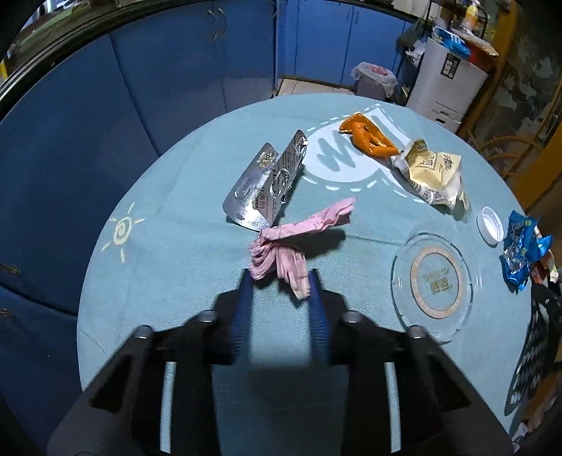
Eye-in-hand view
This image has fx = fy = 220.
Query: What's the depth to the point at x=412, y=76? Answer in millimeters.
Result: Along the camera's viewing axis, the point at x=412, y=76 is 981 millimeters out.
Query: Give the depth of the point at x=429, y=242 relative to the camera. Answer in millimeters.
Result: The point at x=429, y=242 appears at a camera distance of 142 millimeters.
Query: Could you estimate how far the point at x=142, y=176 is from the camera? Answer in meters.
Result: The estimated depth of the point at x=142, y=176 from the camera is 0.169 meters.
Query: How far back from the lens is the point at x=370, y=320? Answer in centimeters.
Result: From the lens, the point at x=370, y=320 is about 7.4 centimeters away.
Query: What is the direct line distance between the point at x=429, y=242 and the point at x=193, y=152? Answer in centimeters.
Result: As the crow flies, the point at x=429, y=242 to the point at x=193, y=152 is 21.9 centimeters.
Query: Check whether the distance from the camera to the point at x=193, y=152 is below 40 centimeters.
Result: Yes
